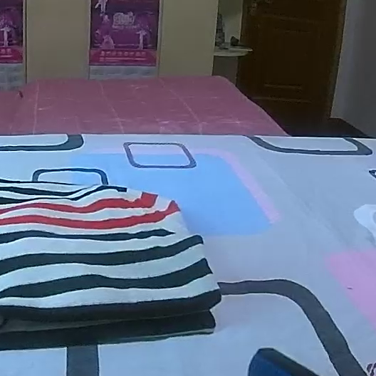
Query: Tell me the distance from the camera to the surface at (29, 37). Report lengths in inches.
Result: ~107.1 inches
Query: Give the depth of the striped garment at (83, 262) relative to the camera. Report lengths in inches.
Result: ~17.0 inches
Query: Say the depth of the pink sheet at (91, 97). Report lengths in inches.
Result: ~79.4 inches
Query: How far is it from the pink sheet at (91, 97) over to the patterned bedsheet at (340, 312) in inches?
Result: ~66.3 inches
